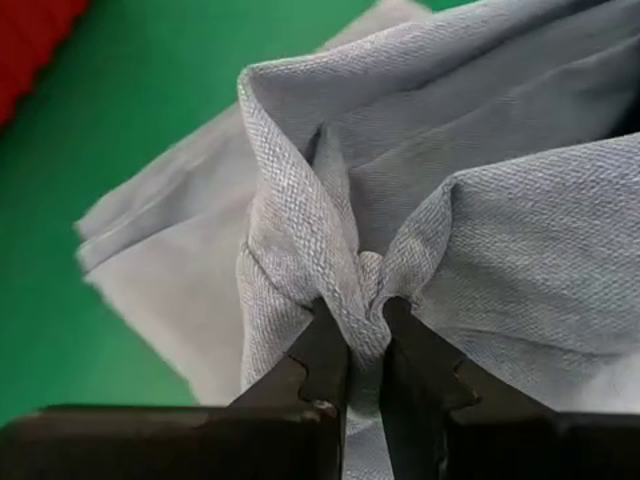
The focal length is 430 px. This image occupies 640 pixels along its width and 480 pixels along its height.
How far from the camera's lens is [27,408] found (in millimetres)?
261

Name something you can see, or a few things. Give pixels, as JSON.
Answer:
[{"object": "jeans", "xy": [360, 272]}]

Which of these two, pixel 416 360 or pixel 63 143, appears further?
pixel 63 143

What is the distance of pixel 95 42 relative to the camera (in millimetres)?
381

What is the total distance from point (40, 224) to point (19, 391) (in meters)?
0.118

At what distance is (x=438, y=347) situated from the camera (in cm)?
7.7

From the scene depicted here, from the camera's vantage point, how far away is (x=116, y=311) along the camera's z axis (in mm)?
284

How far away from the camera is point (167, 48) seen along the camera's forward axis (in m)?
0.378

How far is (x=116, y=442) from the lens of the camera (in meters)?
0.035

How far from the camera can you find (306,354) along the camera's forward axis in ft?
0.241

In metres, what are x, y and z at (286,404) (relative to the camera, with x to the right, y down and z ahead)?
(-0.005, 0.022, 0.057)

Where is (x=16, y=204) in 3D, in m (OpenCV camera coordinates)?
(-0.229, -0.027, 0.317)

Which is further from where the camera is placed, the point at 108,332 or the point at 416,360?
the point at 108,332

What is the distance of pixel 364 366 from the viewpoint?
0.086 metres

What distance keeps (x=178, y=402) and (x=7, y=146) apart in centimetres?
25.3

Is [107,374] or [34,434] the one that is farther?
[107,374]

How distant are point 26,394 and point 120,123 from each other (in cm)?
21.1

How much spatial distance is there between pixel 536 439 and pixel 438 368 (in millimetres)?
32
